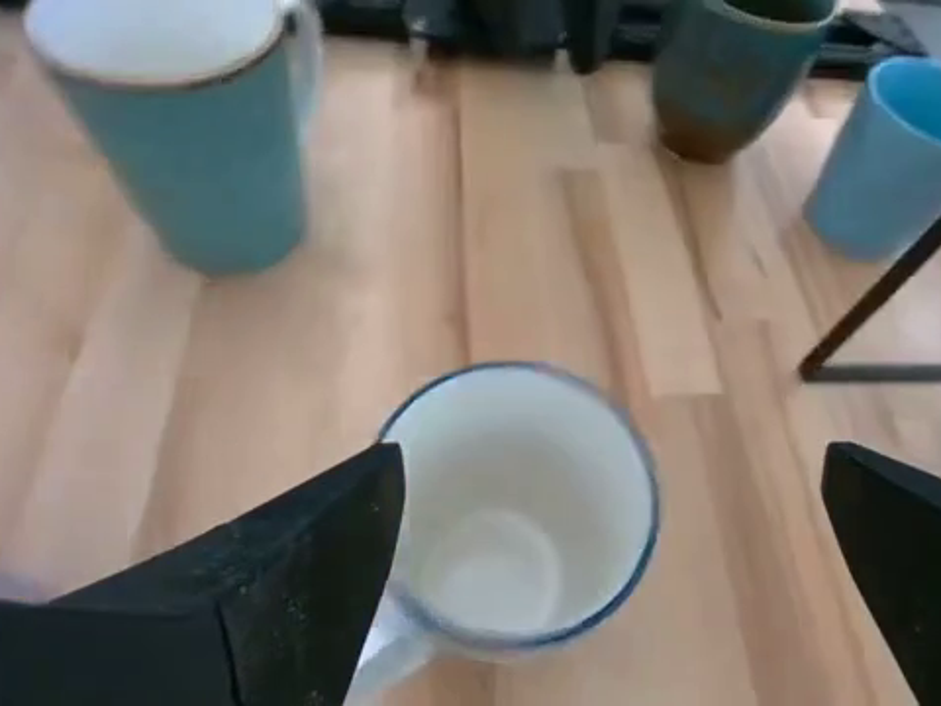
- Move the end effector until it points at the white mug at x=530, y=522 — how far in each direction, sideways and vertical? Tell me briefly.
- Correction is 2.5 centimeters to the left and 11.3 centimeters down.
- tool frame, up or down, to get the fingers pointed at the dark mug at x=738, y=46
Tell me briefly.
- It's up.
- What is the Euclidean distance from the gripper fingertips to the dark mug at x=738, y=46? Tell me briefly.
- My estimate: 33.5 centimeters.
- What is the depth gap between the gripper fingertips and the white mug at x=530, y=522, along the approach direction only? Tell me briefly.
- Approx. 14.5 centimeters.
